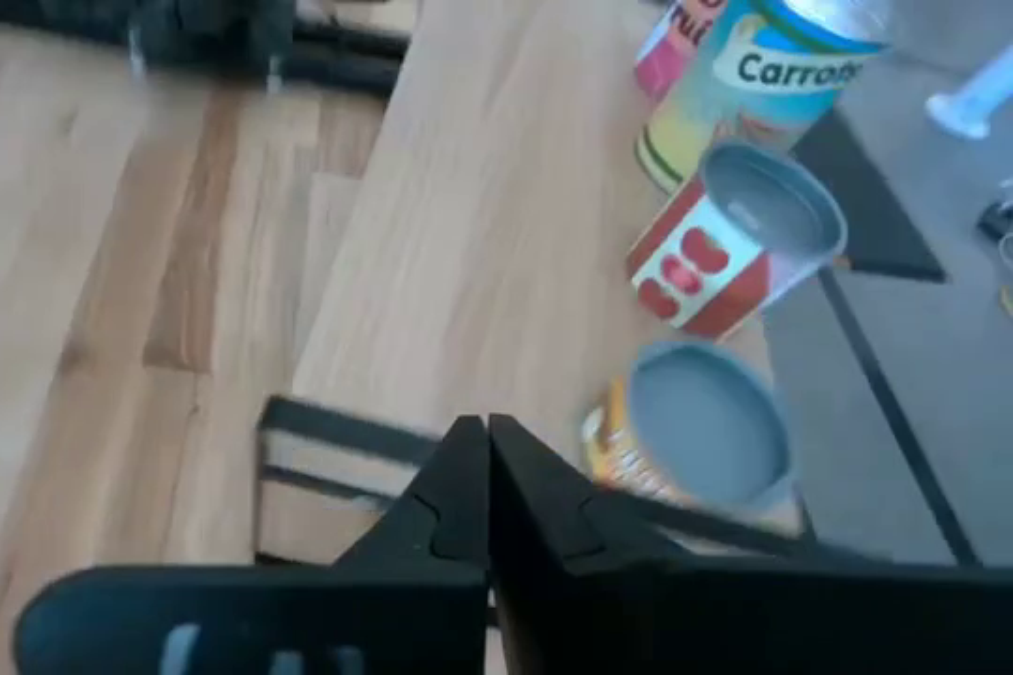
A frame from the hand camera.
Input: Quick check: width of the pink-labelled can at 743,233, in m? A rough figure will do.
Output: Around 0.06 m
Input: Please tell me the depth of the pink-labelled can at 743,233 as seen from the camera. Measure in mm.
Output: Around 221 mm
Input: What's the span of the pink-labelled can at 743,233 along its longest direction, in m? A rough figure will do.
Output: Around 0.08 m
